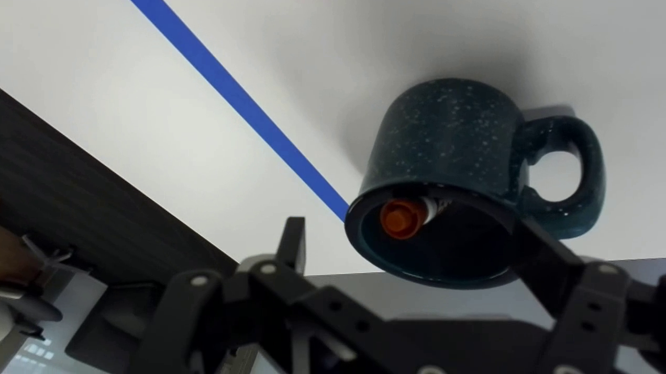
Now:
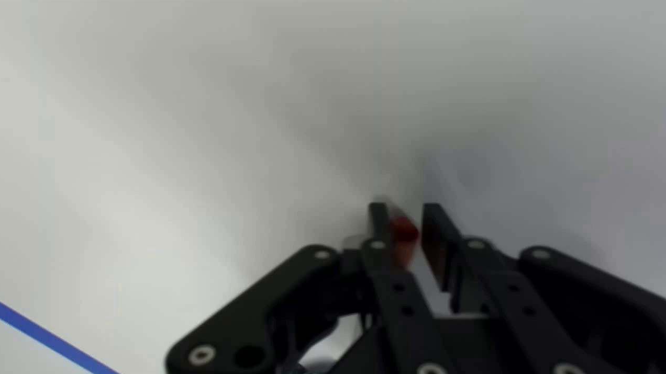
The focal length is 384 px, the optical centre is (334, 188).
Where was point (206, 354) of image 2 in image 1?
on the gripper
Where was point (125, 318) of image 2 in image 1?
[316, 54]
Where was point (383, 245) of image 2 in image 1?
on the gripper
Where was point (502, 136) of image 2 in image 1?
out of view
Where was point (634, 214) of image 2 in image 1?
out of view
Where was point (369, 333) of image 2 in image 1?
on the gripper
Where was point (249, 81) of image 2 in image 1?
out of view
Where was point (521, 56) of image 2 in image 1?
out of view
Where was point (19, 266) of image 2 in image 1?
out of view
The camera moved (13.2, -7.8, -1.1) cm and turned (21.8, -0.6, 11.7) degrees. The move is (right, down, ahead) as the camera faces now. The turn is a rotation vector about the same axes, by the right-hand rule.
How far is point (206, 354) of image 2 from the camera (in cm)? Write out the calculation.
Same point in image 1: it moves with the camera, so can't triangulate
Depth by eye: about 8.1 cm
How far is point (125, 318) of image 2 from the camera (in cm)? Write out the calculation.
Same point in image 1: (316, 54)
Lens distortion: small
Without the rotation = (316, 54) rotated by (-21.8, 0.6, -11.7) degrees = (310, 210)
Shift in x = 310 - 125 = 185 px
Pixels from centre = 310 - 334 = -24 px
Depth = (focal length * move right - pixels from centre * move ahead) / shift = (384 * 13.2 - (-24) * (-1.1)) / 185 = (5068.8 - 26.4) / 185 = 5042.4 / 185 = 27.3 cm
